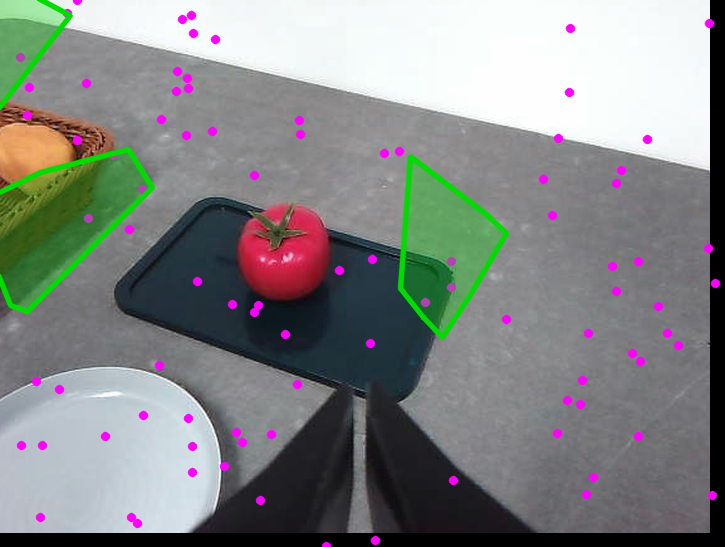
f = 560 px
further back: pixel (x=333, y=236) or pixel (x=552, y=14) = pixel (x=552, y=14)
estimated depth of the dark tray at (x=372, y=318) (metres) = 0.483
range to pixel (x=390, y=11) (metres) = 0.701
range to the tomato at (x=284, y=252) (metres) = 0.453
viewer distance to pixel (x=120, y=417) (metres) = 0.404
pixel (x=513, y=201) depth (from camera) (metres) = 0.618
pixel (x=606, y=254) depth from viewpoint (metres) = 0.563
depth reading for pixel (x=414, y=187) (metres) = 0.629
